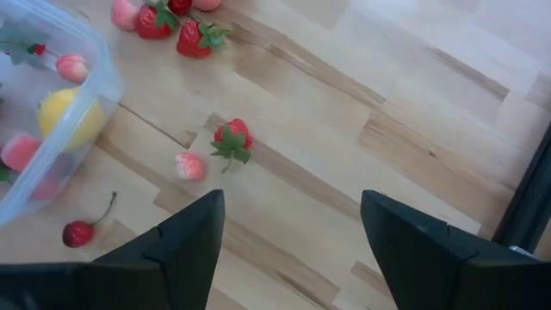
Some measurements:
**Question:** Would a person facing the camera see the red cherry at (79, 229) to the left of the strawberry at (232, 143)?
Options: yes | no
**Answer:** no

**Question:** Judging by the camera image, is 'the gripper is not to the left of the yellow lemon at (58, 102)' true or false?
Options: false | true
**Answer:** true

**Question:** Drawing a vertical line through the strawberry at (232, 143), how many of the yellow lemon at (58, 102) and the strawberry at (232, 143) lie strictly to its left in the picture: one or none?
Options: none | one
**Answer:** one

